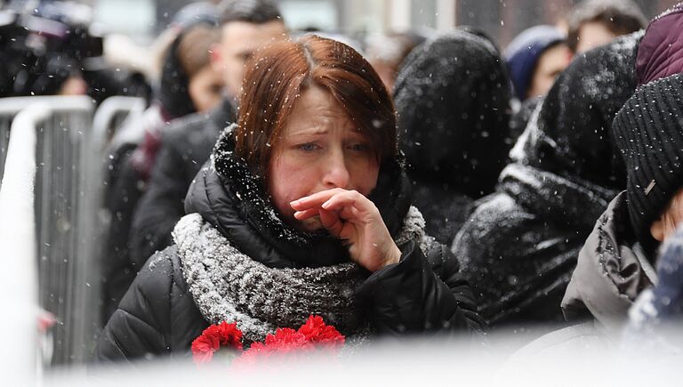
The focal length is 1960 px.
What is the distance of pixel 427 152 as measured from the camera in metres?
6.77

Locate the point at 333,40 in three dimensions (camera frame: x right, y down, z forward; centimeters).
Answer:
(-2, -35, 447)

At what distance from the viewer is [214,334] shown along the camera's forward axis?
12.9ft

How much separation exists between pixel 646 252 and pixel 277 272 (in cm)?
80

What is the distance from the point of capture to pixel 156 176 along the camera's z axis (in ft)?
24.9

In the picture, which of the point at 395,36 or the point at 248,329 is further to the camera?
the point at 395,36

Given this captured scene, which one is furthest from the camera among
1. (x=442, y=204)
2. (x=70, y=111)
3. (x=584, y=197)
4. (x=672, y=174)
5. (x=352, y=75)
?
(x=70, y=111)

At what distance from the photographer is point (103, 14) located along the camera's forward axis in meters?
35.6

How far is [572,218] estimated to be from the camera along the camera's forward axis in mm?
5613

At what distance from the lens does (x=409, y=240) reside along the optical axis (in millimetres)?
4332

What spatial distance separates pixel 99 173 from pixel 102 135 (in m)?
3.46

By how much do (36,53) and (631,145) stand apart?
6006mm

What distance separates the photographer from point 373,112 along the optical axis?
14.1 feet

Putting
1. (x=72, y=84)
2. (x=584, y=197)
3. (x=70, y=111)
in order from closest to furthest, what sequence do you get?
(x=584, y=197) < (x=70, y=111) < (x=72, y=84)

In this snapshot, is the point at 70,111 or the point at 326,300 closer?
the point at 326,300

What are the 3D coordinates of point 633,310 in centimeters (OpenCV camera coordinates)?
(29, 12, 193)

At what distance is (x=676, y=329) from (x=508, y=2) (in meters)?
15.3

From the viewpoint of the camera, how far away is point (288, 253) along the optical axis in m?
4.21

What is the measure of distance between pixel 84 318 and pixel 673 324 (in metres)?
6.38

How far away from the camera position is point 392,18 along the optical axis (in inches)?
693

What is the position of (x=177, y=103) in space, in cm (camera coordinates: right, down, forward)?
(-85, -47, 1018)

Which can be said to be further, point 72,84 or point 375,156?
point 72,84

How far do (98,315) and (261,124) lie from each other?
422cm
